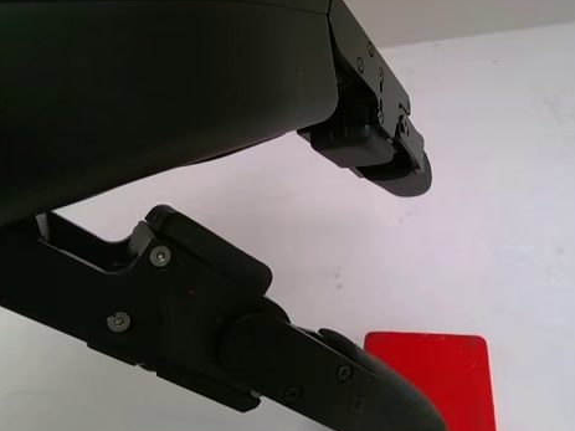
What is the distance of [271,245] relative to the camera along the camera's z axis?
0.290 meters

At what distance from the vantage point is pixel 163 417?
0.227 metres

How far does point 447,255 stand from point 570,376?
82 mm

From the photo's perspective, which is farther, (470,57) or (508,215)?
(470,57)

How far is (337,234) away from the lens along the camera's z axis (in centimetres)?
28.4

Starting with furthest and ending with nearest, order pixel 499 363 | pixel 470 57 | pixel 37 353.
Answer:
pixel 470 57 → pixel 37 353 → pixel 499 363

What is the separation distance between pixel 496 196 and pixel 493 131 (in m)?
0.058

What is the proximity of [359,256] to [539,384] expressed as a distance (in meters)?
0.107

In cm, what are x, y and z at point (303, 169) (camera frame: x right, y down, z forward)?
(1.1, -3.1, 32.8)

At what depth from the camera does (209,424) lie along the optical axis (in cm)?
21.9

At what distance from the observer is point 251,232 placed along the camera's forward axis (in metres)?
0.300

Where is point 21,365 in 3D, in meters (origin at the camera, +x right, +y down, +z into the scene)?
(-0.147, 0.083, 0.268)

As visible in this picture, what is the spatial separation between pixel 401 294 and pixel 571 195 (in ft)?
0.366

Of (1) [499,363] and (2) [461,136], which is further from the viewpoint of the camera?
(2) [461,136]

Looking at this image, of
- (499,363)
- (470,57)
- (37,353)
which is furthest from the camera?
(470,57)

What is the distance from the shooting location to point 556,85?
0.323 meters

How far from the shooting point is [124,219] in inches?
13.15

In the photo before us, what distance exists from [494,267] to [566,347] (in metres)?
0.051

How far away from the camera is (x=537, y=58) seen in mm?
348

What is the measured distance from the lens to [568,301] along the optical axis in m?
0.221

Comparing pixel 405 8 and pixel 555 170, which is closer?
pixel 555 170

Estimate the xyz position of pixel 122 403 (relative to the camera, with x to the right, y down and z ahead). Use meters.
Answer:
(-0.081, 0.092, 0.237)
